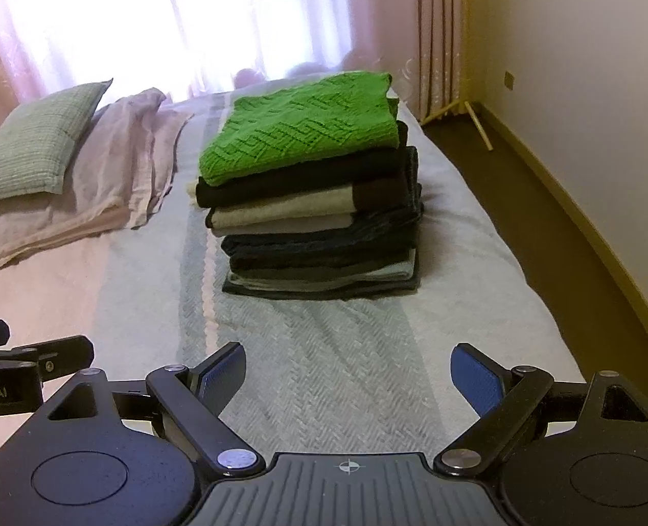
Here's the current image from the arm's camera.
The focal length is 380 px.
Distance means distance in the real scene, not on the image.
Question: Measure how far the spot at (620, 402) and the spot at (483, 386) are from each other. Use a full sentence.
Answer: The actual distance between the spot at (620, 402) and the spot at (483, 386) is close to 0.041 m.

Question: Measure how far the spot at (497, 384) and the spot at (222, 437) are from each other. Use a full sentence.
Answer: The actual distance between the spot at (497, 384) and the spot at (222, 437) is close to 0.071 m.

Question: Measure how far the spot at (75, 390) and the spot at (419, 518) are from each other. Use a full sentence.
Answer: The actual distance between the spot at (75, 390) and the spot at (419, 518) is close to 0.079 m.

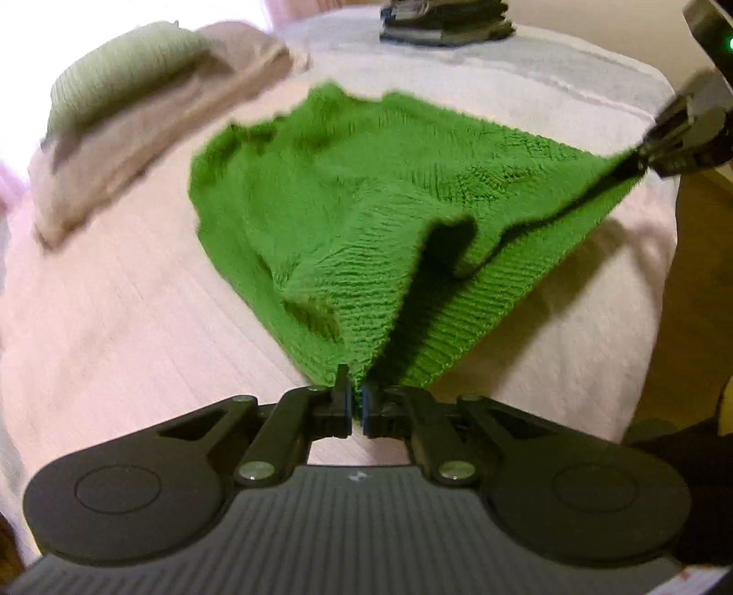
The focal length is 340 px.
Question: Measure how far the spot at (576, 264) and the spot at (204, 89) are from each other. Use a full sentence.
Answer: The actual distance between the spot at (576, 264) and the spot at (204, 89) is close to 0.737 m.

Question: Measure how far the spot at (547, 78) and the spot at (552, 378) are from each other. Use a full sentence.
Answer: The actual distance between the spot at (547, 78) and the spot at (552, 378) is close to 0.625 m.

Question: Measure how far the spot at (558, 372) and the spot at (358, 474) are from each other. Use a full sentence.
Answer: The actual distance between the spot at (558, 372) and the spot at (358, 474) is close to 0.216 m.

